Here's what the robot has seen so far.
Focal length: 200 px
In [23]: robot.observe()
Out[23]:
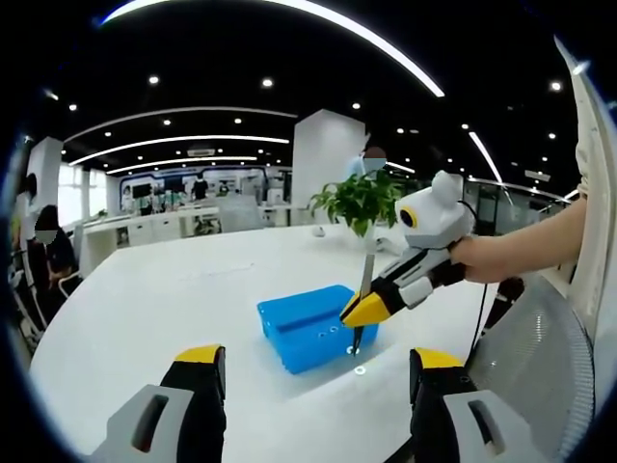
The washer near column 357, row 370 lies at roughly 24.3 cm from the camera.
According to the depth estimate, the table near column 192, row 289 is 42.6 cm from the camera.
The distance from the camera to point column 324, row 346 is 24.2 cm.
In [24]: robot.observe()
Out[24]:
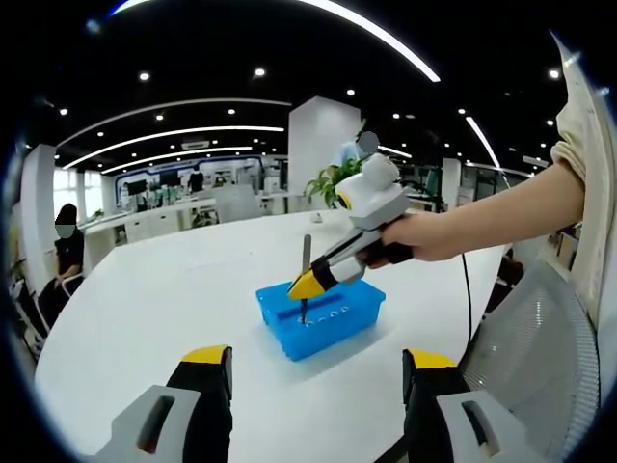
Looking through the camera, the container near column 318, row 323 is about 23.3 cm away.
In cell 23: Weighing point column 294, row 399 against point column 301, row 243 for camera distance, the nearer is point column 294, row 399.
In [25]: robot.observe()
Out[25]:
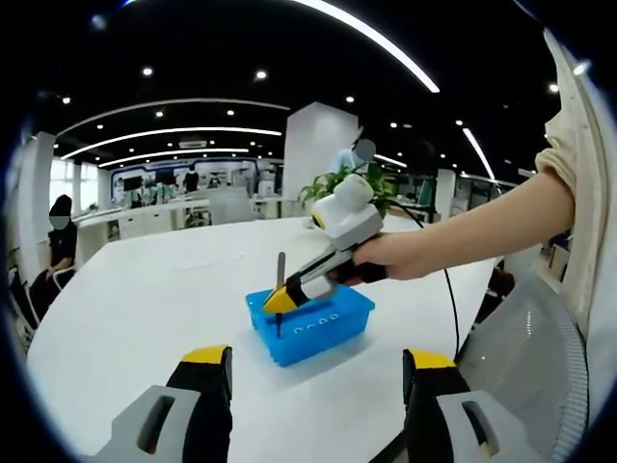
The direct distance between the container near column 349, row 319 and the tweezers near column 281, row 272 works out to 11.6 cm.
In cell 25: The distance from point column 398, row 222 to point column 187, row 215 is 417.1 cm.
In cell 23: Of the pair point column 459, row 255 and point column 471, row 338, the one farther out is point column 471, row 338.
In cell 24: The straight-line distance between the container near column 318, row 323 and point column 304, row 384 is 7.8 cm.
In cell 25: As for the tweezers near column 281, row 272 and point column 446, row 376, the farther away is the tweezers near column 281, row 272.
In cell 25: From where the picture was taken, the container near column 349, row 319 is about 27.3 cm away.
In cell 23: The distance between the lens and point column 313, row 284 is 51.3 cm.
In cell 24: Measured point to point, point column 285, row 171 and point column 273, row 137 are 101.7 cm apart.
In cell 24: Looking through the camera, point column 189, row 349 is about 23.1 cm away.
